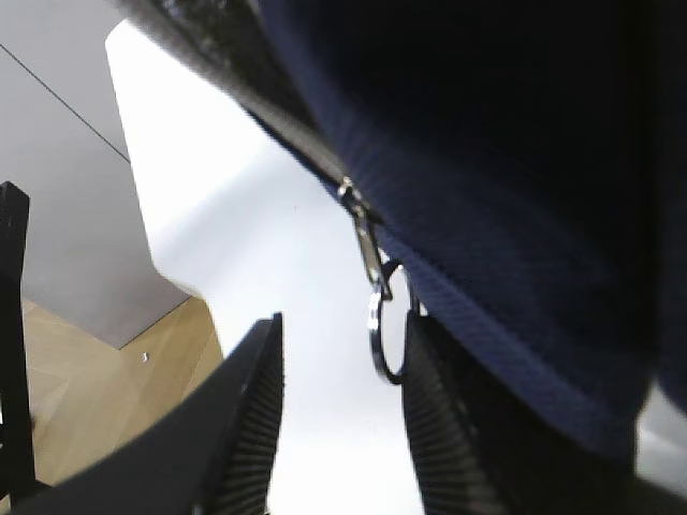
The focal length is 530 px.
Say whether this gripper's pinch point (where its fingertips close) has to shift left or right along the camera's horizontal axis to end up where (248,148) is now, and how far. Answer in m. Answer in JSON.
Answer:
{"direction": "left", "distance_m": 0.066}

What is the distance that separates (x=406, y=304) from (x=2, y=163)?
3.660 ft

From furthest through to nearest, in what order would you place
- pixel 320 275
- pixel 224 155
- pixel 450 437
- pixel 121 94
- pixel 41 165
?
pixel 41 165
pixel 121 94
pixel 224 155
pixel 320 275
pixel 450 437

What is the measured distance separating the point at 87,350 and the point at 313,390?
5.261 feet

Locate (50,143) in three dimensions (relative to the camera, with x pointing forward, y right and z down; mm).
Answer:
(1080, -600, -193)

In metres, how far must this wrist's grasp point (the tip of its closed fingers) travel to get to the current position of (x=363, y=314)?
0.12

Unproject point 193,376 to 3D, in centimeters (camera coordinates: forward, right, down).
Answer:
(135.5, -39.0, 35.4)

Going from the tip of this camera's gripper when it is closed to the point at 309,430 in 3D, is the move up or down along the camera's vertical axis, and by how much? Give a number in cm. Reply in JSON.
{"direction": "down", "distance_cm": 5.4}

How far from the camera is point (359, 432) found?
0.21 metres

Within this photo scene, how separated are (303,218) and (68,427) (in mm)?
1448

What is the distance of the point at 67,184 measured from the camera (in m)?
1.15

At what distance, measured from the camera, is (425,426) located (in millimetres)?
100

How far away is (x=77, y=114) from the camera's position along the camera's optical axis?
105.9cm

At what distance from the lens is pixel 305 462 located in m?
0.21

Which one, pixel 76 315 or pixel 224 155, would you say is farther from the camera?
pixel 76 315

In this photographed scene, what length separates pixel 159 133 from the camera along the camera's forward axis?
43.4 cm

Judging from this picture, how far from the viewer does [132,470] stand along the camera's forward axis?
6.5cm

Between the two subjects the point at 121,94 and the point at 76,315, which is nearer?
the point at 121,94

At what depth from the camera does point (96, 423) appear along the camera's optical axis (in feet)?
4.59

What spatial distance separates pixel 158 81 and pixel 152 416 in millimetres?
1080

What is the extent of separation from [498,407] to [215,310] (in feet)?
0.73

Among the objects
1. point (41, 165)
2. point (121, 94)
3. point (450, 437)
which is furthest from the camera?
point (41, 165)

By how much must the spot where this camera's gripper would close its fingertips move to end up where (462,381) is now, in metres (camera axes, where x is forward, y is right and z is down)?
(-0.034, 0.020, -0.002)

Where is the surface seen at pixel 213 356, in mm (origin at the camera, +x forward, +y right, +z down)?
(1364, -343, 307)

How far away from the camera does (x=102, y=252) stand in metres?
1.30

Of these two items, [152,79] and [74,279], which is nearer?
[152,79]

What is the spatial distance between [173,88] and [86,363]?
53.68 inches
